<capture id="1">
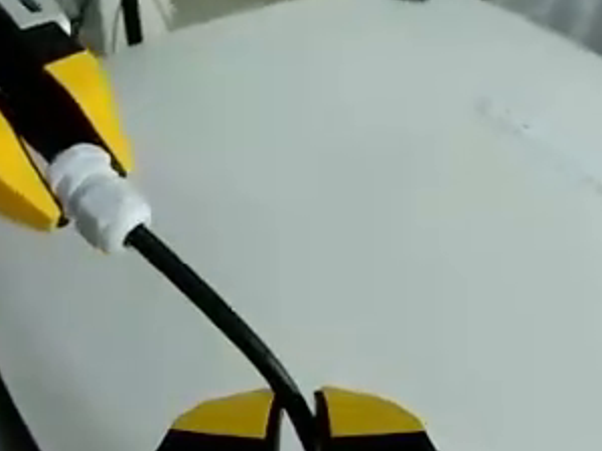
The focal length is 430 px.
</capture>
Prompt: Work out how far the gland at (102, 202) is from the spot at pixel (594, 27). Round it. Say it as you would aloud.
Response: Forty-five inches

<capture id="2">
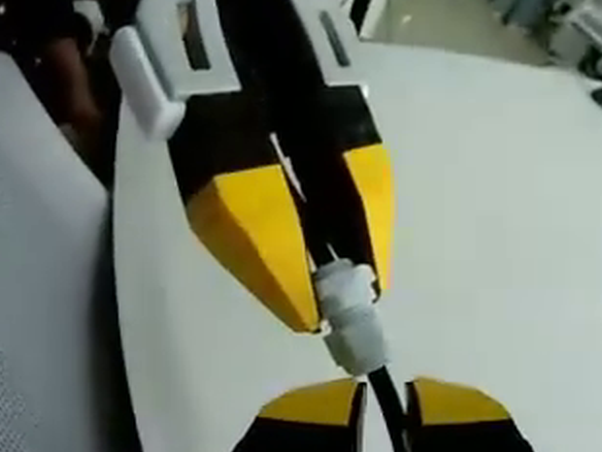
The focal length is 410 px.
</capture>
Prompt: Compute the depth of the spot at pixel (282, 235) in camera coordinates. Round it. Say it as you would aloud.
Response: Four inches

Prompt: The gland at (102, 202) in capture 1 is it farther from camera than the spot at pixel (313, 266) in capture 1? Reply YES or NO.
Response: NO

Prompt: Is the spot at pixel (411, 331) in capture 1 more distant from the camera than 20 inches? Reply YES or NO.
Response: NO

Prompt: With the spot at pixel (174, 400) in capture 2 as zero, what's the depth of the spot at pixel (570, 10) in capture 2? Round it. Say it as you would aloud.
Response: Eighty-eight inches

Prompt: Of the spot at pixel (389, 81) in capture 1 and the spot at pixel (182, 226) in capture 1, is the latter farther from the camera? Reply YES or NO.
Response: NO

